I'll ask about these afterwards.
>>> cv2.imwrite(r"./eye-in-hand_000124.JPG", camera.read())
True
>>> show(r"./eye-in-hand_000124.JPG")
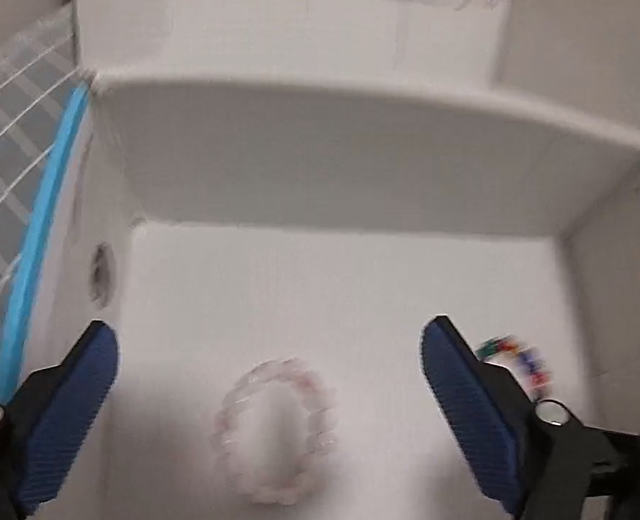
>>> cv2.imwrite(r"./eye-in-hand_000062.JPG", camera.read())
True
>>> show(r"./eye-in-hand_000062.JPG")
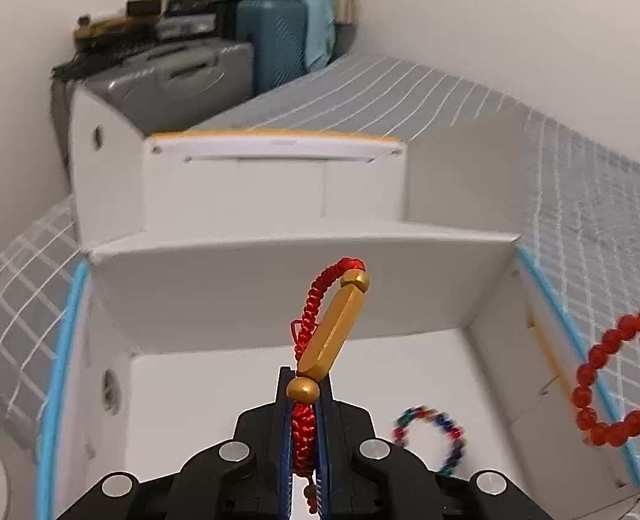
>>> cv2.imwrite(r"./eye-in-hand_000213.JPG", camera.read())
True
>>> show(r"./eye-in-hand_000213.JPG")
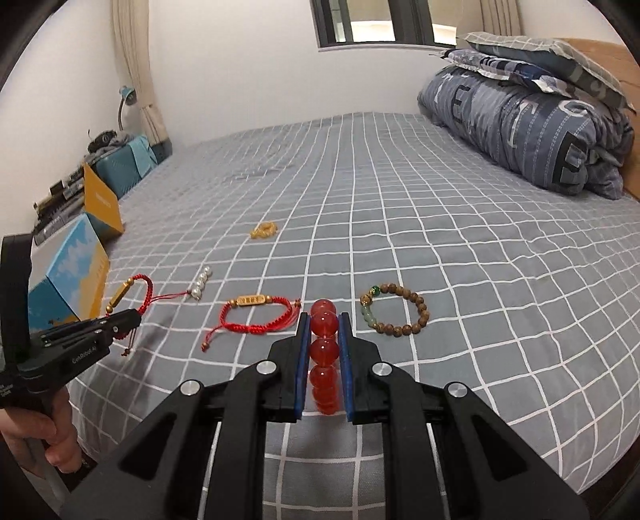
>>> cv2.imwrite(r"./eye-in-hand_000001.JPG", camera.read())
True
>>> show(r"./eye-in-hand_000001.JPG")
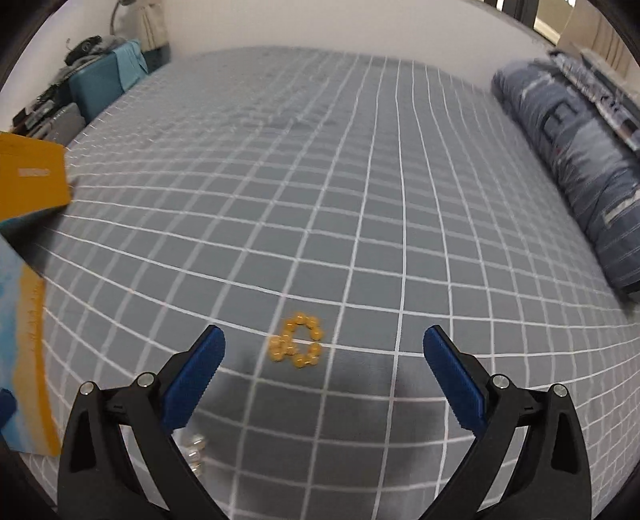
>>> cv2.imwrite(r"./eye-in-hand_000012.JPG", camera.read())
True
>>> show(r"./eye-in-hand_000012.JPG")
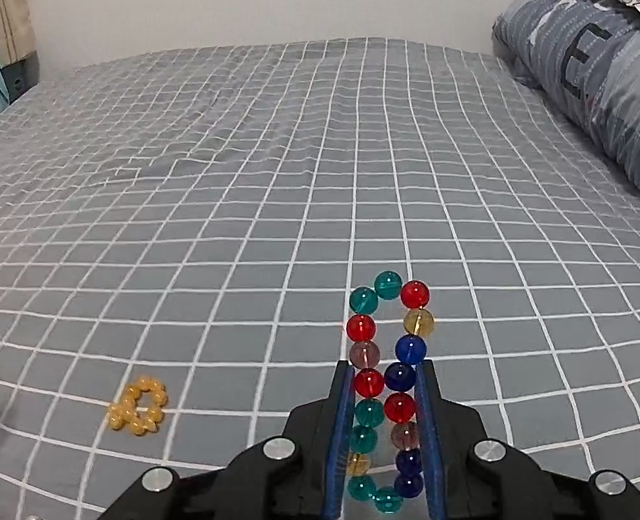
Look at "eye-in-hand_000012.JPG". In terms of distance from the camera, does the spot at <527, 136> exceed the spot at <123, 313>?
yes
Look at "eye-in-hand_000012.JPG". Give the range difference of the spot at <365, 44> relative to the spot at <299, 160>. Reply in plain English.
It's 14.4 inches deeper.
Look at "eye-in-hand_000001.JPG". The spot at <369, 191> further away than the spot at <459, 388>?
yes
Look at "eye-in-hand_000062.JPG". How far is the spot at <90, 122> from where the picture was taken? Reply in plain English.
The spot at <90, 122> sits about 9.0 inches away.
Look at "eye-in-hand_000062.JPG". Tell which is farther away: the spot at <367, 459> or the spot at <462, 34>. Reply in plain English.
The spot at <462, 34> sits farther back.
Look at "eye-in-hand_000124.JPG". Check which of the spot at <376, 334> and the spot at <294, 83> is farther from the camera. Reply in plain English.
My answer is the spot at <376, 334>.
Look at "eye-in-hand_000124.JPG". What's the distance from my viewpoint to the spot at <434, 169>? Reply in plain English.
Around 9.3 inches.
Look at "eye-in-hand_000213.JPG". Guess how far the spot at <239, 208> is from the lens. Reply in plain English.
Estimated at 18.0 inches.
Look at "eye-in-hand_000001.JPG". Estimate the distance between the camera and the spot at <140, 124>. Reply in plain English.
Looks like 16.0 inches.
